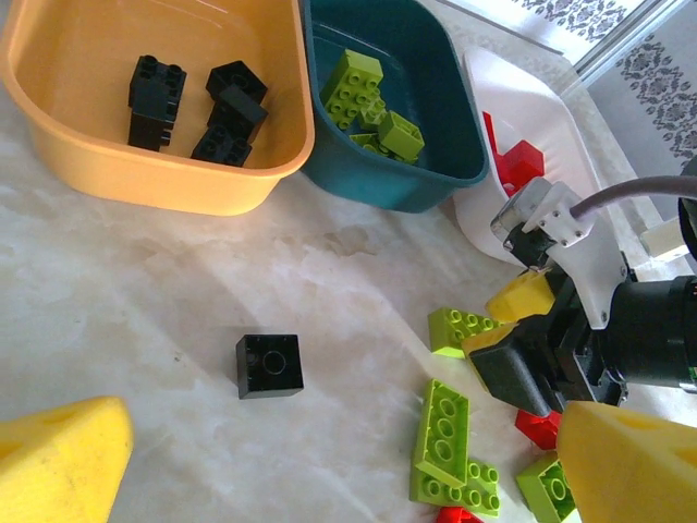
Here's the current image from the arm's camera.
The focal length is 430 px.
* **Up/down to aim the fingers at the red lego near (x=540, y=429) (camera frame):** down
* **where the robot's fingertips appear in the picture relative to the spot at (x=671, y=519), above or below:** above
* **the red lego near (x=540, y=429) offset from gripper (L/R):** right: 148 millimetres
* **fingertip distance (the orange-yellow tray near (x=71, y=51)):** 322 millimetres
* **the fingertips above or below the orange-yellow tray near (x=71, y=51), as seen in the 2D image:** below
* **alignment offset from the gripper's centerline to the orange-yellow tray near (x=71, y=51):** left: 186 millimetres and up: 76 millimetres
